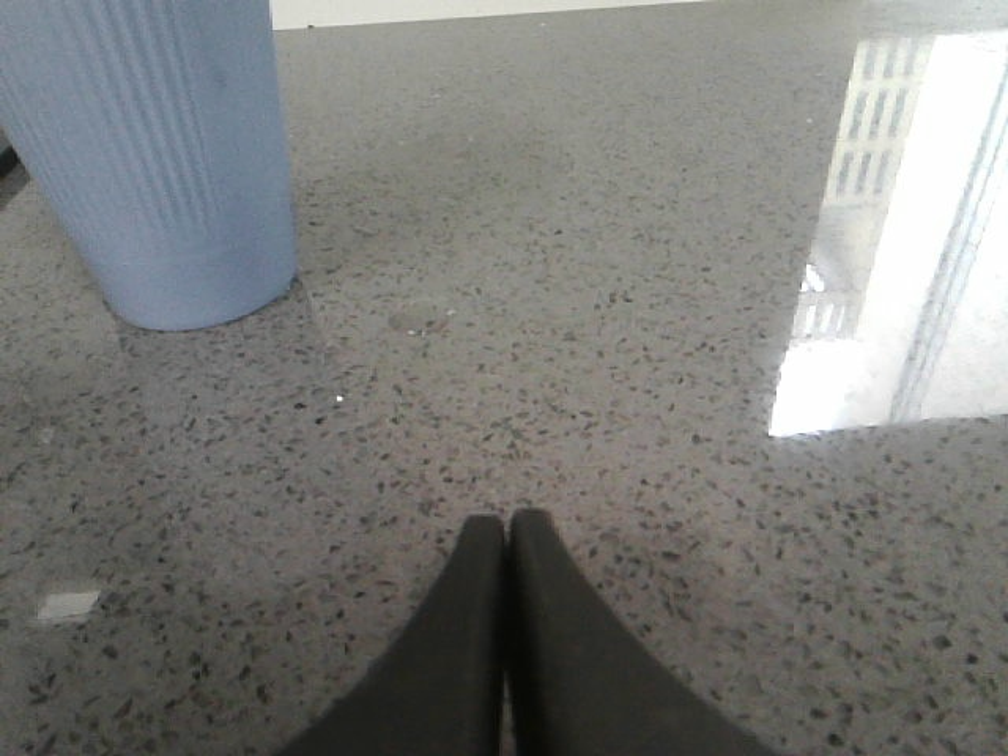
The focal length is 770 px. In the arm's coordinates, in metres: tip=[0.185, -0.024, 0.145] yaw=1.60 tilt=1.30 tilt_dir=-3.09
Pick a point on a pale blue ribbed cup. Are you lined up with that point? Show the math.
Pale blue ribbed cup: at (158, 150)
Where the gripper would land if lowered vertically: (528, 687)
Error right in the picture ≈ -0.083 m
Error up in the picture ≈ 0.109 m
Picture right, in the arm's axes = (cos(yaw), sin(yaw)) = (cos(1.60), sin(1.60)) = (-0.029, 1.000)
Picture up, in the arm's axes = (-sin(yaw), cos(yaw)) = (-1.000, -0.029)
Move = error right · picture right + error up · picture up = -0.083 · (-0.029, 1.000) + 0.109 · (-1.000, -0.029) = (-0.107, -0.086) m
Goal = tip + move = (0.185, -0.024) + (-0.107, -0.086) = (0.078, -0.110) m
Distance to move = √((-0.107)² + (-0.086)²) = 0.137 m
Lined up (within 0.02 m)? 0.137 ≥ 0.02, so no
